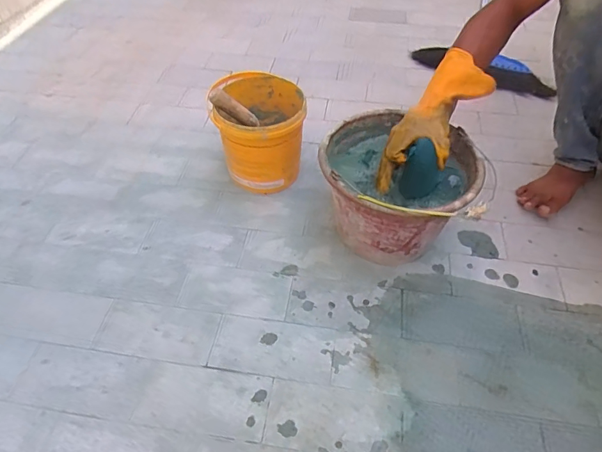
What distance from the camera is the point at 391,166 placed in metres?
0.783

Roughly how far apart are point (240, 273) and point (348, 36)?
1.069m

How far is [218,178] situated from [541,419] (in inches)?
30.55

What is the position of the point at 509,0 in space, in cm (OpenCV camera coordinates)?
(38.1, -41.1, 82.7)

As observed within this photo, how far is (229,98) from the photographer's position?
91.2cm

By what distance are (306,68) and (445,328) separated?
945 millimetres

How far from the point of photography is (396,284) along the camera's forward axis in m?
0.844

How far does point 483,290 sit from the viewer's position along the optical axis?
84.2cm

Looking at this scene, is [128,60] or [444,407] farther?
[128,60]

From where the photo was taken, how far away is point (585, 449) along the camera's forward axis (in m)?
0.657

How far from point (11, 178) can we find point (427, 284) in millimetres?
978

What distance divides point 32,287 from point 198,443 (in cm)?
45.0

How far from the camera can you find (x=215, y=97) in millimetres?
900

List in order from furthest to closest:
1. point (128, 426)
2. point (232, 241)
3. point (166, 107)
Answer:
point (166, 107), point (232, 241), point (128, 426)

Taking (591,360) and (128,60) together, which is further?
(128,60)

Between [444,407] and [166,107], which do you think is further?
[166,107]

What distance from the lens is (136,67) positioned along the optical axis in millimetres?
1349

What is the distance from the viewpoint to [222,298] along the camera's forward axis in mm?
822

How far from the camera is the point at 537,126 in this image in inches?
46.45

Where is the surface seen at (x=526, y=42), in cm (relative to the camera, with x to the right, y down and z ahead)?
(75.7, -61.5, 151.7)

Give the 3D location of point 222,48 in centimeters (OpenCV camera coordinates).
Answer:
(-25.5, -57.4, 145.0)

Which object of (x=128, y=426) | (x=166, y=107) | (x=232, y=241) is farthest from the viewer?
(x=166, y=107)

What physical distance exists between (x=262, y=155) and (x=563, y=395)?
67.1 centimetres
